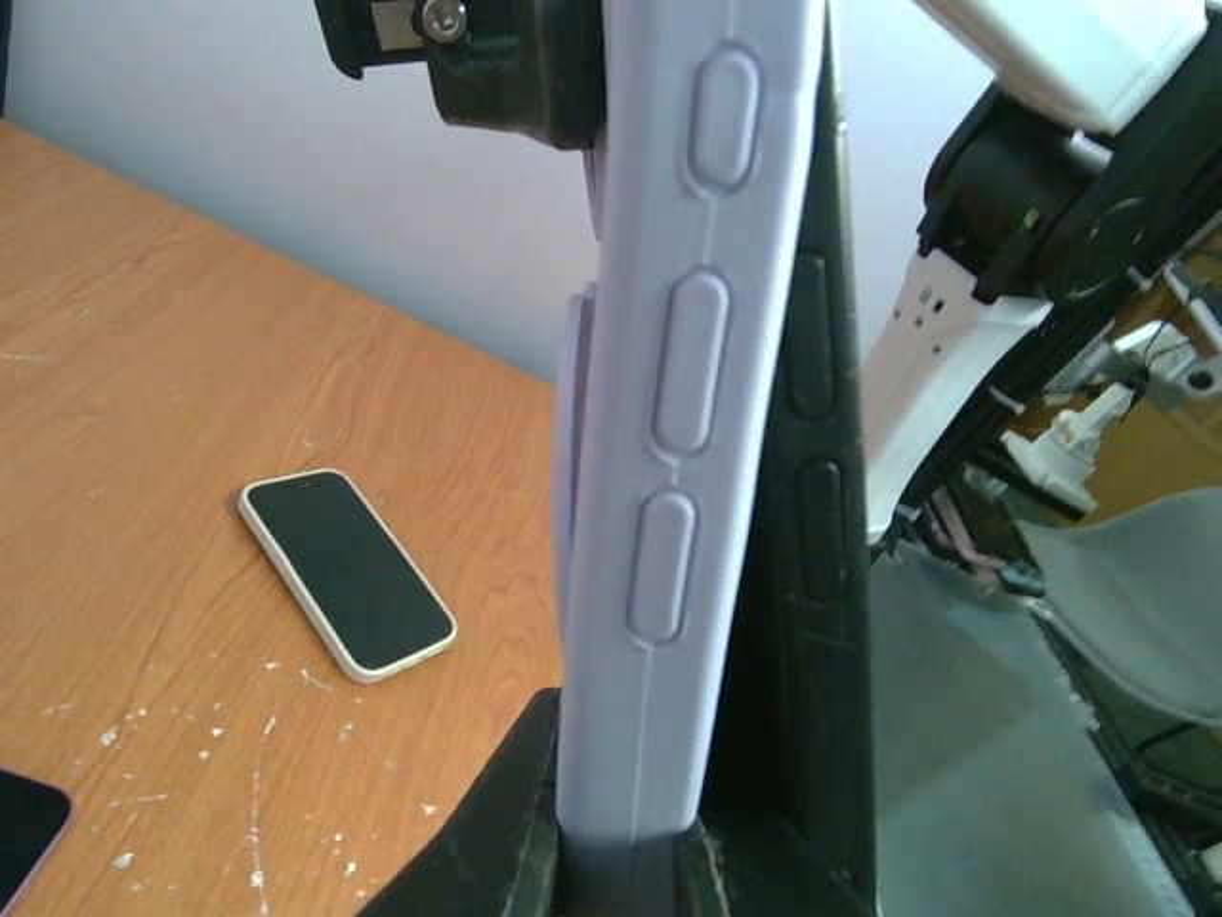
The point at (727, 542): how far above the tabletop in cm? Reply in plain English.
Its height is 33.6 cm.
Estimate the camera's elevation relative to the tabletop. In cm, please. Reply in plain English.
It's 36.2 cm up.
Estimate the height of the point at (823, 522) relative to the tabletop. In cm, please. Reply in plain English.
Its height is 33.9 cm.
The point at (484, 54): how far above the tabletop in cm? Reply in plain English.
Its height is 33.9 cm.
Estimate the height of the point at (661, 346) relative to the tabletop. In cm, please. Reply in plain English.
It's 34.5 cm up.
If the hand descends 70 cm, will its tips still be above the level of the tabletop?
no
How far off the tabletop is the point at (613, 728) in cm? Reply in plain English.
It's 32.0 cm up.
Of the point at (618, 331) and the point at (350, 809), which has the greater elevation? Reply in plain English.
The point at (618, 331) is higher.
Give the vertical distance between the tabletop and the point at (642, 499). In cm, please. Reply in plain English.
Its height is 33.6 cm.
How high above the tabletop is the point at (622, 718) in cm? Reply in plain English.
Its height is 32.1 cm.
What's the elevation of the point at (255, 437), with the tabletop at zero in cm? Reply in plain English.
It's 0.0 cm up.
